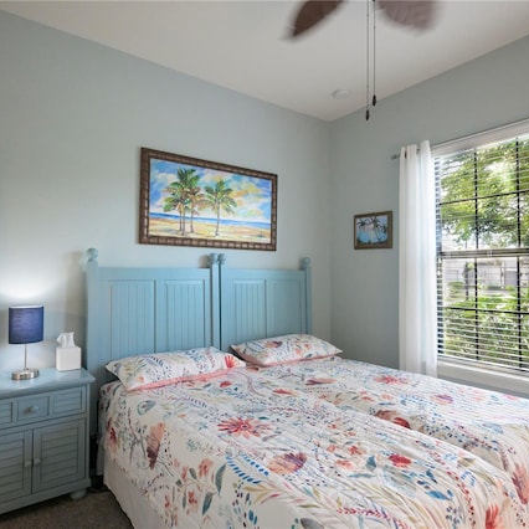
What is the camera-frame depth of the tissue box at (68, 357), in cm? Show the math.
Edges: (55, 358), (81, 358)
Physical size across the view ~ 16.5 cm
Apparent size = 81 - 55 = 26 px
Focal length ~ 380 px
Distance from the camera = focal length * physical size / apparent size = 380 * 16.5 / 26 = 241.2 cm
